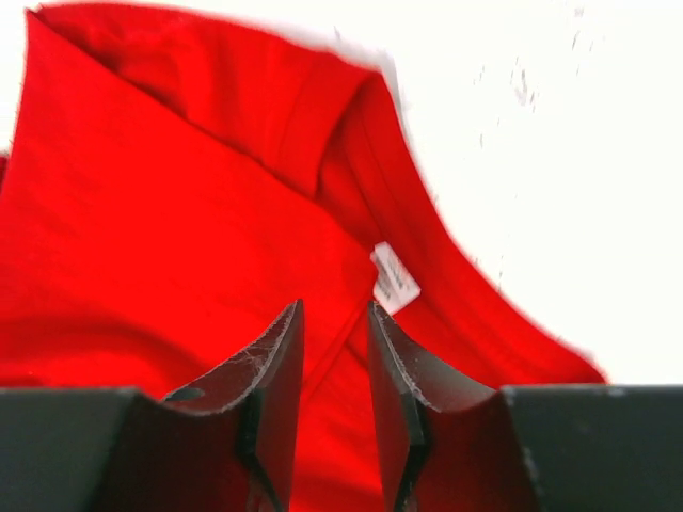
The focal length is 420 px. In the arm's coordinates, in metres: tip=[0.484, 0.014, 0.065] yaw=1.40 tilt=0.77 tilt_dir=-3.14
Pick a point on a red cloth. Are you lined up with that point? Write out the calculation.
Red cloth: pixel (209, 173)
Spot straight below the gripper: (349, 293)
Gap right in the picture: about -0.065 m
Gap up in the picture: about 0.055 m
Picture right, in the arm's axes = (cos(yaw), sin(yaw)) = (cos(1.40), sin(1.40)) = (0.170, 0.985)
Picture up, in the arm's axes = (-sin(yaw), cos(yaw)) = (-0.985, 0.170)
Move = gap right * picture right + gap up * picture up = -0.065 * (0.170, 0.985) + 0.055 * (-0.985, 0.170) = (-0.065, -0.055) m
Goal = tip + move = (0.484, 0.014) + (-0.065, -0.055) = (0.419, -0.041) m
Length of the move = sqrt((-0.065)^2 + (-0.055)^2) = 0.085 m
Lined up (within 0.02 m)? 0.085 >= 0.02, so no
